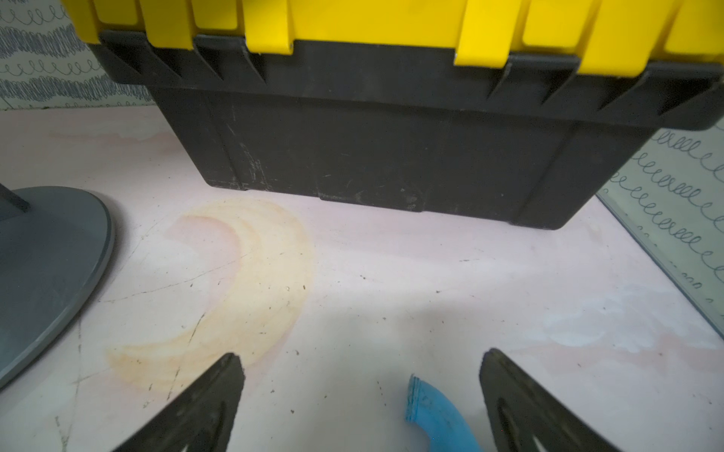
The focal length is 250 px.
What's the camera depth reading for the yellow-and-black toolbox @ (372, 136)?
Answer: Looks like 18 cm.
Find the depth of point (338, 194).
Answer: Looks like 23 cm.
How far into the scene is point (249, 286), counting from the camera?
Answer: About 19 cm.
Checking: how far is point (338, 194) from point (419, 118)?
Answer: It's about 10 cm.
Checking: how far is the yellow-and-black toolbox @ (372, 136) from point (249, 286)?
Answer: I'd say 14 cm.
